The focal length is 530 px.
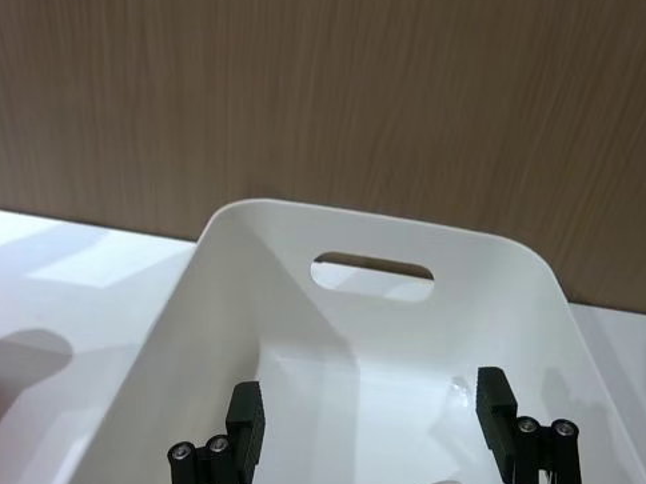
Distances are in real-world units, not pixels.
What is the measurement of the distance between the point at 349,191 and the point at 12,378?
261mm

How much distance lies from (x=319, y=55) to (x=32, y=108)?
0.231m

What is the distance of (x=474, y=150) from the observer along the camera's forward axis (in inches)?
15.38

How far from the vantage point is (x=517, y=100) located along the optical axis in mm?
365

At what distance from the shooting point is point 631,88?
0.349 meters

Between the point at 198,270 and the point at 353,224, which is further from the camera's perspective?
the point at 353,224

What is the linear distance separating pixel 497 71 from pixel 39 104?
346mm

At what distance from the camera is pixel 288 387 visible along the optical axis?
0.348 meters

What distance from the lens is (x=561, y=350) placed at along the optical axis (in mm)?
256

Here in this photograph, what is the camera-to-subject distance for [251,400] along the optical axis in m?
0.156

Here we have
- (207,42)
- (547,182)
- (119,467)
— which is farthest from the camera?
(547,182)

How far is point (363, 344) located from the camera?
35.8 centimetres

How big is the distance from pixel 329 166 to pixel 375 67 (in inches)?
3.39

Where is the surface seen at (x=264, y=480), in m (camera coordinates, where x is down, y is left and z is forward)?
(0.132, 0.032, 0.297)

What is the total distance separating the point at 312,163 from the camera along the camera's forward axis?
0.415 meters

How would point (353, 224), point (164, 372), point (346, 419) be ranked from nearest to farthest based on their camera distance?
1. point (164, 372)
2. point (353, 224)
3. point (346, 419)

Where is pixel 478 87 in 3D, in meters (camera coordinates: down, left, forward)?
(-0.110, -0.111, 0.364)

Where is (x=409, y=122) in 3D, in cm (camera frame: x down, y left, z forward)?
(-9.0, -6.4, 38.5)

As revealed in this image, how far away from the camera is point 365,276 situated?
455 millimetres

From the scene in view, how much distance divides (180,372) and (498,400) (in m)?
0.163

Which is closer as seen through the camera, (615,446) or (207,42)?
(615,446)

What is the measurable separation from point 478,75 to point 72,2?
0.287m

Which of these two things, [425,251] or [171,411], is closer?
[171,411]
